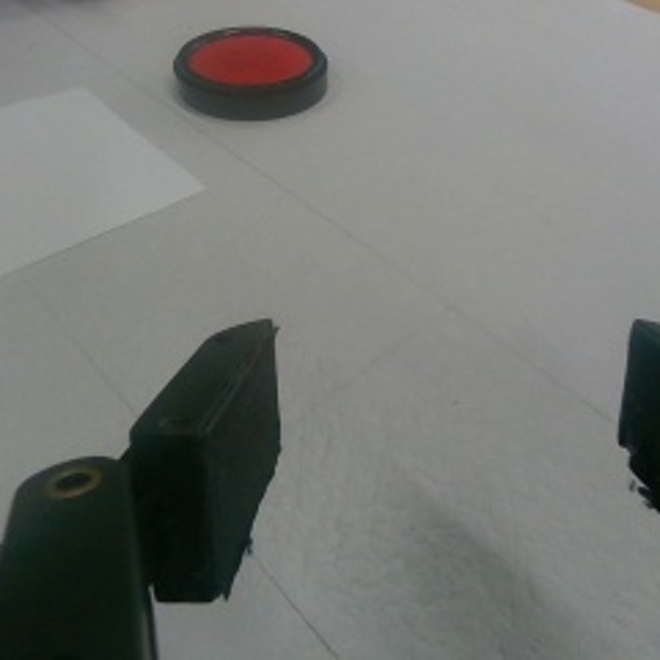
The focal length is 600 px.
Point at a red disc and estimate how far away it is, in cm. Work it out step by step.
Location: (243, 61)
Edge pixels: (188, 60), (312, 60)
Size in pixels = 312 − 188 = 124 px
Actual size ≈ 5.6 cm
Distance from the camera = focal length × actual size / size in pixels = 600 × 5.6 / 124 = 27.1 cm
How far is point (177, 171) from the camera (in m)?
0.230
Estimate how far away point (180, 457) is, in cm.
6.7
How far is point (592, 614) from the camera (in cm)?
12.8
